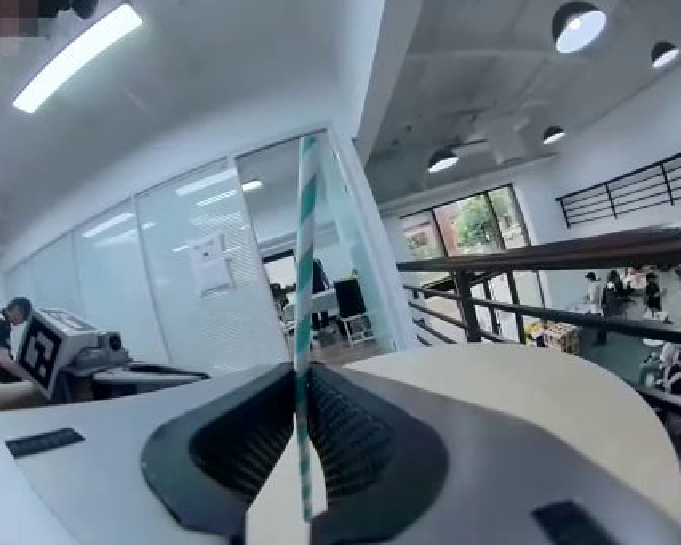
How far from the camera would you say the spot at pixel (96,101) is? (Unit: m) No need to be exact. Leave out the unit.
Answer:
1.37
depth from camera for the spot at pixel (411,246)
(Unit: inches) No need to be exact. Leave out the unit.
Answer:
212
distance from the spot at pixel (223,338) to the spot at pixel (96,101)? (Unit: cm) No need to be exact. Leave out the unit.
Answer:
288
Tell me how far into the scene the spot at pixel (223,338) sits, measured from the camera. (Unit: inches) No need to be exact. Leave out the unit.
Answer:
74
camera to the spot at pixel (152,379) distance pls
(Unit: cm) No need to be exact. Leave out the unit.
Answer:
16
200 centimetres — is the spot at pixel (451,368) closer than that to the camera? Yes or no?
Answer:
yes
